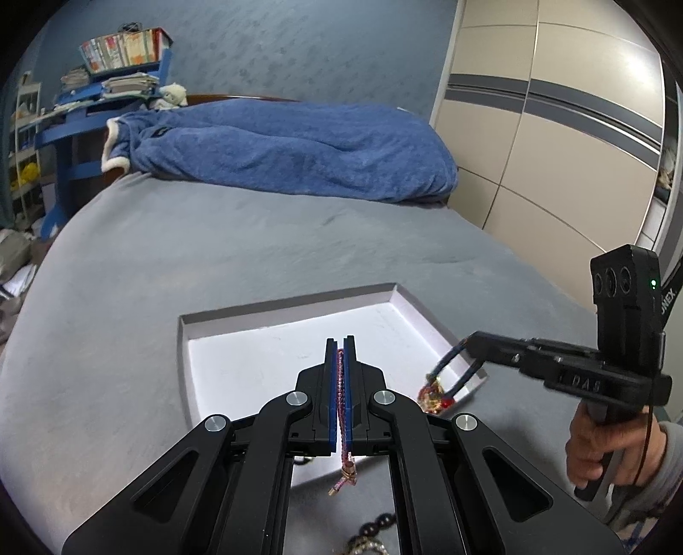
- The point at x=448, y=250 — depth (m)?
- around 0.653 meters
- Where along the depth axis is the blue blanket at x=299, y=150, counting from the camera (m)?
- around 0.826 meters
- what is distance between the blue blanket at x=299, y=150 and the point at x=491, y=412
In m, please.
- around 0.905 meters
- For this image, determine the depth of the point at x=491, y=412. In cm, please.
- around 24.9 centimeters
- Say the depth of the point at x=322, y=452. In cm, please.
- around 6.8 centimeters
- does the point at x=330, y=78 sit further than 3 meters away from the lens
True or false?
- false
